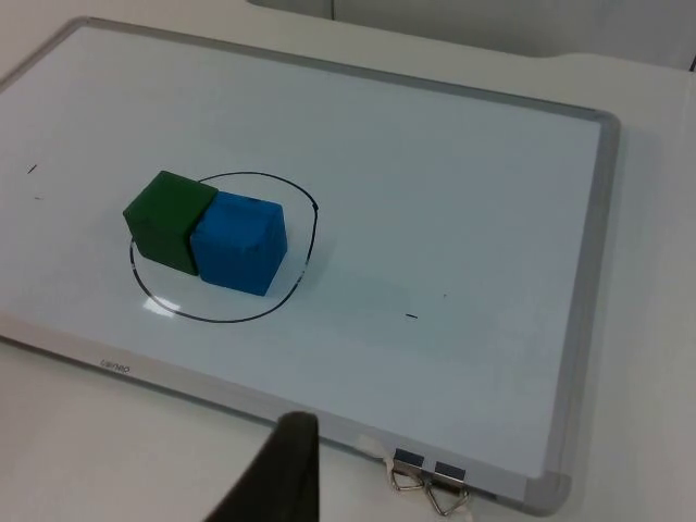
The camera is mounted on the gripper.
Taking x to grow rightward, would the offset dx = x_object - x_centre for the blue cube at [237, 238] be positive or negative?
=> Negative
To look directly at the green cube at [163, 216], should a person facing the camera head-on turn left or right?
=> Right
